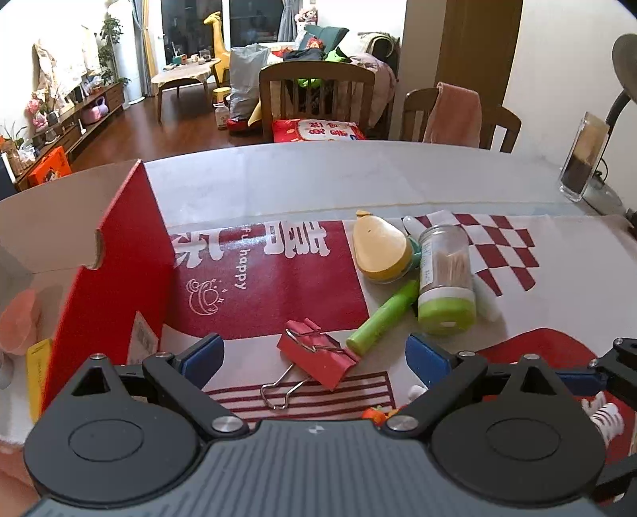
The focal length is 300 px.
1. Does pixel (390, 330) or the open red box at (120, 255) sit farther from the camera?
Pixel (390, 330).
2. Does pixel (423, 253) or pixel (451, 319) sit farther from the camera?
Pixel (423, 253).
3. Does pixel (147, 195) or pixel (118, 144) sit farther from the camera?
Pixel (118, 144).
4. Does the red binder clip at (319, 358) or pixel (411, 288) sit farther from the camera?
Pixel (411, 288).
